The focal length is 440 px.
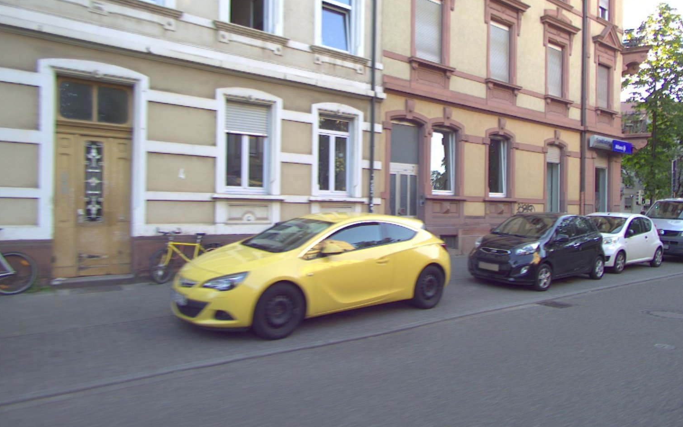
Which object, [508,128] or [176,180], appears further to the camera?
[508,128]

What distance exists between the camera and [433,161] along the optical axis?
51.7ft

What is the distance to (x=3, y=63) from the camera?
7.55 m

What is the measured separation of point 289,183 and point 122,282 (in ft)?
13.4

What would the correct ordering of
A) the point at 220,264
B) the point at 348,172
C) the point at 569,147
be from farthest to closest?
the point at 569,147 > the point at 348,172 > the point at 220,264

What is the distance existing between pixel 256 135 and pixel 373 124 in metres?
3.12

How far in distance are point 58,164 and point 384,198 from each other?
7.52 meters

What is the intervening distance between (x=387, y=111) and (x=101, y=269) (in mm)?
7781

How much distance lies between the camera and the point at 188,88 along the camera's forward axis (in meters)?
9.23

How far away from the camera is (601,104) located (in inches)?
712

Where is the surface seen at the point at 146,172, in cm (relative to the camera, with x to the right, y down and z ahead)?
(-383, -78, 884)

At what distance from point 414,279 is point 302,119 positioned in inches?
215

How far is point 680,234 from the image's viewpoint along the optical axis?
1293 centimetres

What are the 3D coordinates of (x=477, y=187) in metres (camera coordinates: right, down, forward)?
(4.44, -0.83, 14.36)

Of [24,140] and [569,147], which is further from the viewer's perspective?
[569,147]

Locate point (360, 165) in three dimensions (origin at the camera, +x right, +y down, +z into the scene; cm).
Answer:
(53, -122, 1177)

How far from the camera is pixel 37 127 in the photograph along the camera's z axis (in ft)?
25.7

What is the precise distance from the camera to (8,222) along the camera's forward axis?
25.1ft

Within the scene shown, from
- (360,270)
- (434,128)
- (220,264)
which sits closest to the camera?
(220,264)

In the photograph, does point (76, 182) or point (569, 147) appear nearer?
point (76, 182)

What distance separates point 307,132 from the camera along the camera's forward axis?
35.5 ft

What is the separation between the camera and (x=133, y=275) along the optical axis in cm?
862

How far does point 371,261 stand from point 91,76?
254 inches
